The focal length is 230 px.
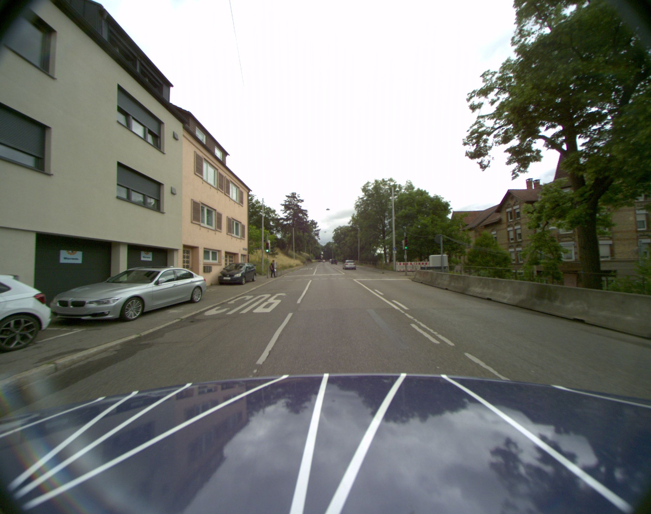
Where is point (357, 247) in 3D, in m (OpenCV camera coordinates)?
(7.74, -3.14, 57.29)

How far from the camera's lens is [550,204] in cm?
1006

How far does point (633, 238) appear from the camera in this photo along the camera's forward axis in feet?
81.7

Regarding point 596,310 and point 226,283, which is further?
point 226,283

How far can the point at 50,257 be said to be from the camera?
681 cm

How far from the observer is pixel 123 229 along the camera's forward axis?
8.56 meters

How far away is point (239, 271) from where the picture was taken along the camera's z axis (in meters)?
16.2

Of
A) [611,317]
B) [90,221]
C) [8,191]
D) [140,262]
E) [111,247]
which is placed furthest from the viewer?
[140,262]

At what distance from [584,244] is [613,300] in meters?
2.61

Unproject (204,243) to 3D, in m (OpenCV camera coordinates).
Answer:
(-7.57, -1.00, 14.12)

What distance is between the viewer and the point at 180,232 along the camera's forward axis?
38.3 ft

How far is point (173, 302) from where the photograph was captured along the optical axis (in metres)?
7.75

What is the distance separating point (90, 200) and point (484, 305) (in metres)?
14.3

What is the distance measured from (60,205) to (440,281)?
15.5 metres

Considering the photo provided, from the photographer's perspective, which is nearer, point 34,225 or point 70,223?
point 34,225

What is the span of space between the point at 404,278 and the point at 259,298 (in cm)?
1497

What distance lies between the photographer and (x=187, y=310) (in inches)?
328

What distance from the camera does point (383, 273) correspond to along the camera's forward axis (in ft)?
100

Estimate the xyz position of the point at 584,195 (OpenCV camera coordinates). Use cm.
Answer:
(935, -234, 830)

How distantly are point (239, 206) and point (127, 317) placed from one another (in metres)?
14.8

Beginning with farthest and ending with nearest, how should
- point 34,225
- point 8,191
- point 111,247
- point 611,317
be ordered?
point 111,247, point 34,225, point 8,191, point 611,317

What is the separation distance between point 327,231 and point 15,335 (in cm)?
5055
